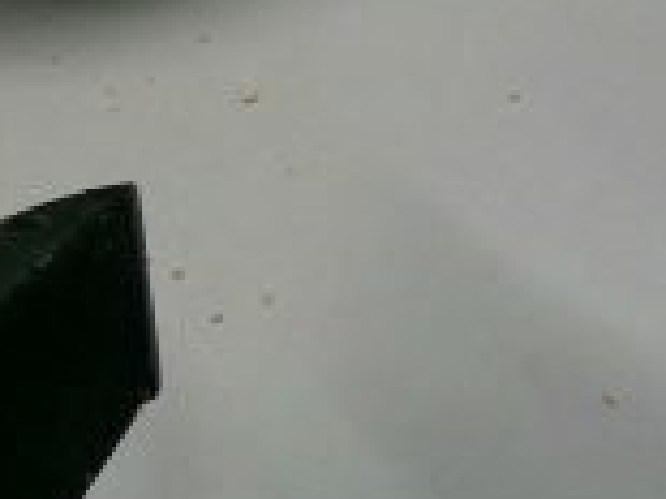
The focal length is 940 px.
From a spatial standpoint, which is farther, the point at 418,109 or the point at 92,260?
the point at 418,109

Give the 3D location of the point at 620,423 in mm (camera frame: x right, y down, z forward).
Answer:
(34, 21, 110)

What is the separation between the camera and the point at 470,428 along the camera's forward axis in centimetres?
11.7

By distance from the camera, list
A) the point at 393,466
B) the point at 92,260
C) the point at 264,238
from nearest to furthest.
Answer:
the point at 92,260
the point at 393,466
the point at 264,238

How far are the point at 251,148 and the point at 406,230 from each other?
1.27 inches

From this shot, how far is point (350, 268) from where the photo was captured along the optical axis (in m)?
0.135

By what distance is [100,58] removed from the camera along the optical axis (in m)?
0.175

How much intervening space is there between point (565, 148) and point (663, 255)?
0.023m

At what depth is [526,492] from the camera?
0.111 metres

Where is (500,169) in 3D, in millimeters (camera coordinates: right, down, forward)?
(24, -11, 134)

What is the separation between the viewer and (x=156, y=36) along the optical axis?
174 mm

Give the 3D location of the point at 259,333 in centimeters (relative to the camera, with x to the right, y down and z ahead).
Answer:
(-0.9, 1.1, 13.5)

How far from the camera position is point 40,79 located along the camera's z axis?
17.8 centimetres

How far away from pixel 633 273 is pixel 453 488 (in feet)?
0.115

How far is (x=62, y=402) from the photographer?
8.2 centimetres

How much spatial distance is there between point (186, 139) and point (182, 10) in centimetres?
3.1

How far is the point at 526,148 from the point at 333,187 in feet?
0.098

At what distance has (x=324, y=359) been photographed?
129 millimetres

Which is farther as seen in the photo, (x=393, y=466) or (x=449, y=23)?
(x=449, y=23)

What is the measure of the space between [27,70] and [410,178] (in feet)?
0.266

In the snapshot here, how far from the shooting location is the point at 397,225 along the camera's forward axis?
0.444ft

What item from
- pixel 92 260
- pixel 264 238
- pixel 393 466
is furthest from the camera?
pixel 264 238

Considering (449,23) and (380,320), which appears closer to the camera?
(380,320)
